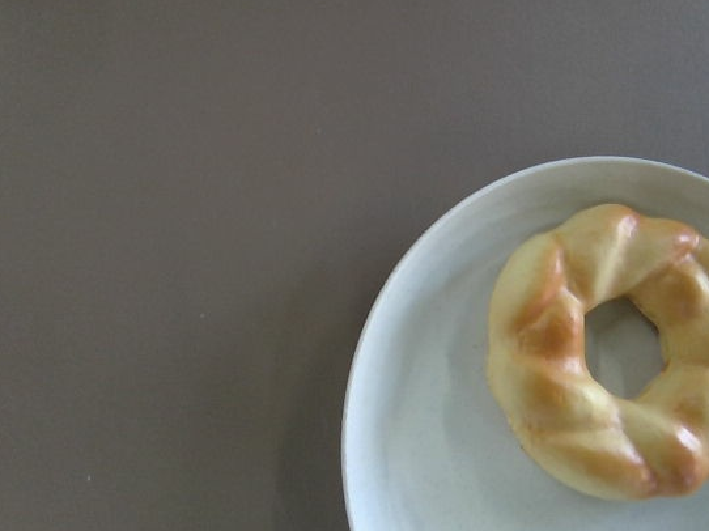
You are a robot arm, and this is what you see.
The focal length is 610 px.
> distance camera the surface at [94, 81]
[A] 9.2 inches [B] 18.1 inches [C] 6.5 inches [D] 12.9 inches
A
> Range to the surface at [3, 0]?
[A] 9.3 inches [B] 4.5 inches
A
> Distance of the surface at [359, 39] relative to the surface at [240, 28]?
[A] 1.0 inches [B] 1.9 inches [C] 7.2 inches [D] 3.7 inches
B
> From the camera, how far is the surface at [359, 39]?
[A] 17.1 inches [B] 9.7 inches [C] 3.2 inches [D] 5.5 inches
B
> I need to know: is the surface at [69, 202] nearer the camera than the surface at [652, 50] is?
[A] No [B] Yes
B
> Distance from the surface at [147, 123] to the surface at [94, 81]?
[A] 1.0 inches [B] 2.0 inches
A
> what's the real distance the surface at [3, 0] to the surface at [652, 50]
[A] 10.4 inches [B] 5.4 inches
A
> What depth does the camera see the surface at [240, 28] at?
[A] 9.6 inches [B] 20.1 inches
A
